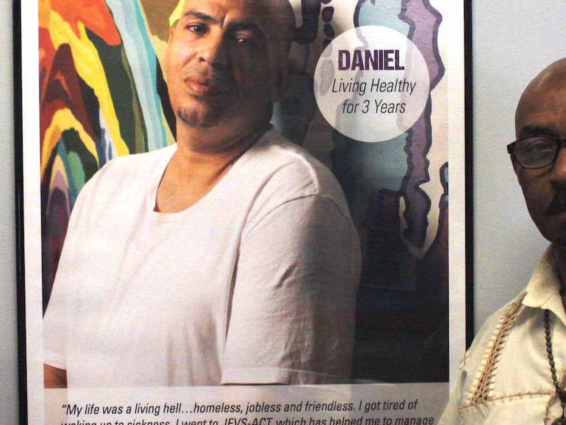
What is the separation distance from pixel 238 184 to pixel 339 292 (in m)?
0.30

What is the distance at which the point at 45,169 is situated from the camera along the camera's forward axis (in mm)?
1567

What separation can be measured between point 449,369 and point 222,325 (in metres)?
0.47

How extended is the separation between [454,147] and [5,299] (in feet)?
3.15

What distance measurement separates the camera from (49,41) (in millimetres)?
1561

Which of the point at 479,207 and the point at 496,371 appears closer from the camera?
the point at 496,371

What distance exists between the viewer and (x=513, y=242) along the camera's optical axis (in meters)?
1.65

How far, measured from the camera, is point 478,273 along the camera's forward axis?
165 cm

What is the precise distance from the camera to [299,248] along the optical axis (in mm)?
1589

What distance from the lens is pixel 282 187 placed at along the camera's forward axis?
159 cm

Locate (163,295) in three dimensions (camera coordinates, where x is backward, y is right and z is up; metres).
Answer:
(-1.57, -0.24, -0.17)

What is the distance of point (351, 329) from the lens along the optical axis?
1596mm

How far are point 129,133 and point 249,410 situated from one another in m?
0.60

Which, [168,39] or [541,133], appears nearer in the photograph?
[541,133]

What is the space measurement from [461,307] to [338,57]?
0.57 m

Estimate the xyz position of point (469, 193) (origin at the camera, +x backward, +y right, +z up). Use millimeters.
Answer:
(-1623, 377, 40)

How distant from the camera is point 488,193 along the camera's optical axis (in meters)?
1.64

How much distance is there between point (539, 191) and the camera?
49.8 inches

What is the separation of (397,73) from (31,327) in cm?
90

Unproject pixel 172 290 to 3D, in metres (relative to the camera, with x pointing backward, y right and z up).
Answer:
(-1.58, -0.22, -0.16)

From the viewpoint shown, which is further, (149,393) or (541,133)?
(149,393)
